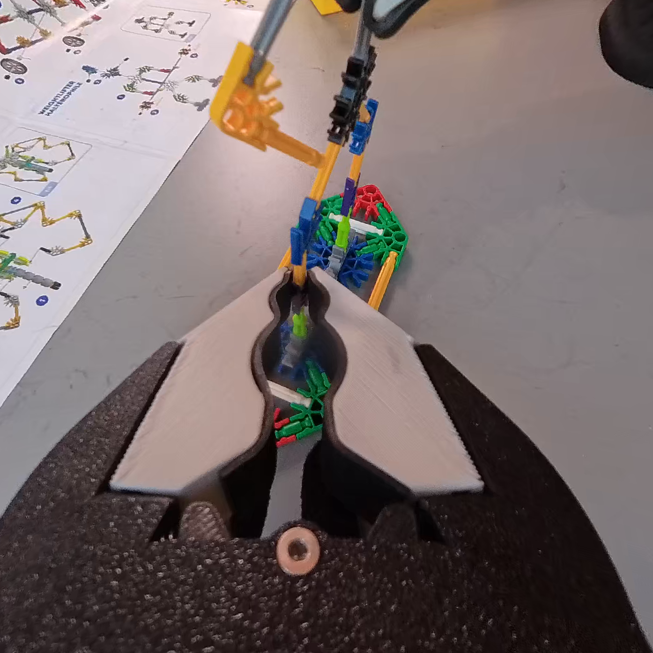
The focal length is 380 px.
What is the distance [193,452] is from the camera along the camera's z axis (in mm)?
69

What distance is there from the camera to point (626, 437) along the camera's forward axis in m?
0.180

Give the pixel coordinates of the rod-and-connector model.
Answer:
(357, 236)

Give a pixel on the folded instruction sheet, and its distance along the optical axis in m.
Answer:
(16, 153), 0.260 m

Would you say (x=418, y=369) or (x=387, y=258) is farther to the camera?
(x=387, y=258)

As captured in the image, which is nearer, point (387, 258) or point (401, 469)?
point (401, 469)

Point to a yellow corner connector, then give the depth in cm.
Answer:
(245, 105), 7.6 cm

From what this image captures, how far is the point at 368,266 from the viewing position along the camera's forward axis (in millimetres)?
211

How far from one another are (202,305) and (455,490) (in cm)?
17.4

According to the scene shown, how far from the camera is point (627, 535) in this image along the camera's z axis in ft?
0.536

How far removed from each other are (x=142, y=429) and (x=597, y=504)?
0.606 feet

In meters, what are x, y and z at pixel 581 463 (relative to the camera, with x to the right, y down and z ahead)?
(0.111, 0.059, 0.175)

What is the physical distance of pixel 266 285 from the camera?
0.120 metres

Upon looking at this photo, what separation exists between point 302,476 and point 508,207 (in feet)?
0.649

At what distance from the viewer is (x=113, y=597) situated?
47 mm

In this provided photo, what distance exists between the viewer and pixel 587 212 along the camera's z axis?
0.234 metres

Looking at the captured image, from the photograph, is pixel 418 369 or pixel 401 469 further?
pixel 418 369

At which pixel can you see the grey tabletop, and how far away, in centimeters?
(537,324), 20.3 centimeters

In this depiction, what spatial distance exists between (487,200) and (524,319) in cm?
8.3

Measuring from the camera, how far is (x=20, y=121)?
0.275 meters

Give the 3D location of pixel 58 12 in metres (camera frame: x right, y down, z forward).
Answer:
(-0.242, -0.283, 0.314)
